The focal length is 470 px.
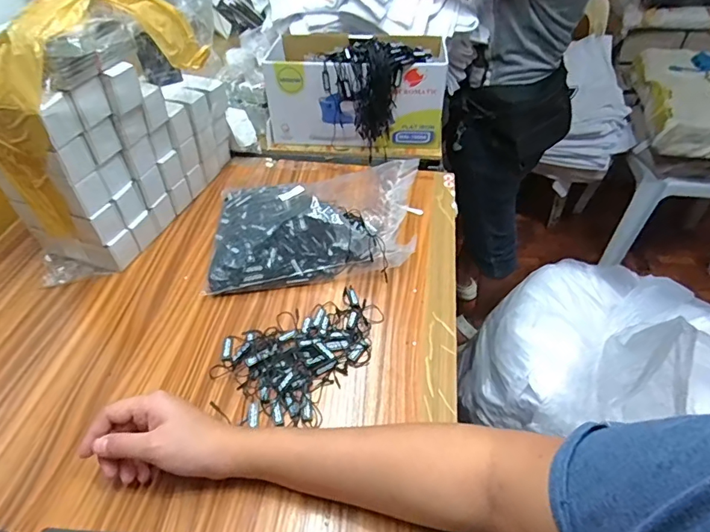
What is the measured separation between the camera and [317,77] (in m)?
0.690

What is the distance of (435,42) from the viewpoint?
2.482ft

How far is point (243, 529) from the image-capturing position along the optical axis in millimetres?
377

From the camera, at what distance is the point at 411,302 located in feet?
1.803

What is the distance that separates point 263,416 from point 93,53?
0.383 m

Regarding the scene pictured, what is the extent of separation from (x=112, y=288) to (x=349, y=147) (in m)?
0.409

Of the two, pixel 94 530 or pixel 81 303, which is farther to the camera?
pixel 81 303

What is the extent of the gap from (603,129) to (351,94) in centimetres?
125.4

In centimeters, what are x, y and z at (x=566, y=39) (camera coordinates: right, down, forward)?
(39.5, -42.4, 87.1)

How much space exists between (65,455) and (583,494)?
0.422 m

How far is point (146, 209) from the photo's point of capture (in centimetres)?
60.0

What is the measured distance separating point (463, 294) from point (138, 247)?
127.6 cm

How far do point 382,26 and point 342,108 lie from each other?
0.622ft

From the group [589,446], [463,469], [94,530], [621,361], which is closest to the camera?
[589,446]

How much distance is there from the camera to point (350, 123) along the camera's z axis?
733 mm

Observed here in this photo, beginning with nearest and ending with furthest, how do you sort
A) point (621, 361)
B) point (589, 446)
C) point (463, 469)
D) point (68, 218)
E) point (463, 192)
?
point (589, 446), point (463, 469), point (68, 218), point (621, 361), point (463, 192)

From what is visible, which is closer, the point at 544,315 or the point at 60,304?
the point at 60,304

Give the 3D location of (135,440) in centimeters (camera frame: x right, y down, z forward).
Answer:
(-17.3, 13.7, 36.7)

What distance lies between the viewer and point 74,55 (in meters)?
0.435

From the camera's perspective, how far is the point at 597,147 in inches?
64.04

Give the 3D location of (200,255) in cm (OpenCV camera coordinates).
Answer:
(-20.0, -1.4, 60.3)

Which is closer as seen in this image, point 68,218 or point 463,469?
point 463,469

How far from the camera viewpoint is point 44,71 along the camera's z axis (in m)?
0.431
